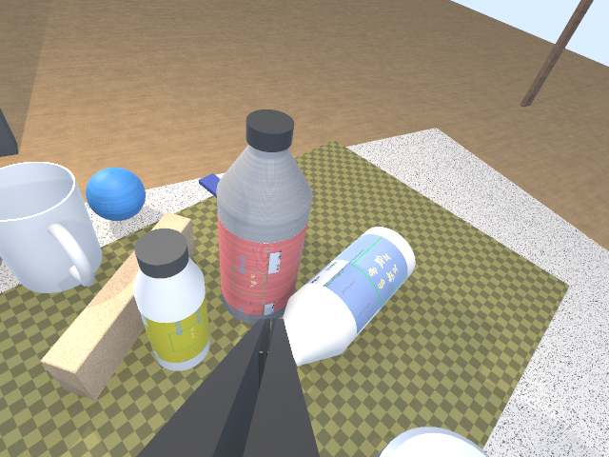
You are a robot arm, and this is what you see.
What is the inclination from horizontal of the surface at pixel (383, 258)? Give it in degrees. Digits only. 17
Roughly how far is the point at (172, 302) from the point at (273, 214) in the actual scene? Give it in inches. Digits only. 3.3
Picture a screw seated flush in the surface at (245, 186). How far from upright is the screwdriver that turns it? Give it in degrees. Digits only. 59
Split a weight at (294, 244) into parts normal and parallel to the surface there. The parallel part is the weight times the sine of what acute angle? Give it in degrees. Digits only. 89
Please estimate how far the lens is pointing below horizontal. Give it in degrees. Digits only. 44
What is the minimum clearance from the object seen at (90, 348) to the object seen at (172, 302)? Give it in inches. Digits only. 0.6
